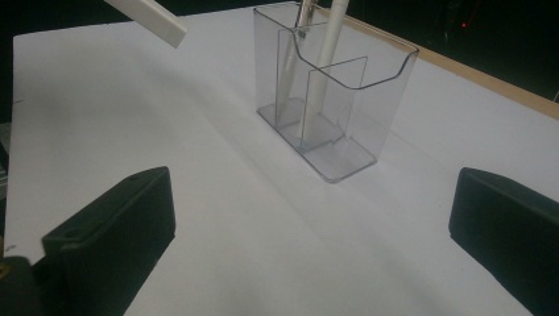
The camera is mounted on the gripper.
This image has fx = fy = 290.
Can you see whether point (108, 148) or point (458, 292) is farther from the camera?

Point (108, 148)

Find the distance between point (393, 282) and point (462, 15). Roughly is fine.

Roughly 2097 mm

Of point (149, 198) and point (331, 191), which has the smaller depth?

Point (149, 198)

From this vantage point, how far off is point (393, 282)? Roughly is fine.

Roughly 175 mm

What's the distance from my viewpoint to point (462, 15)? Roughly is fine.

Roughly 1730 mm

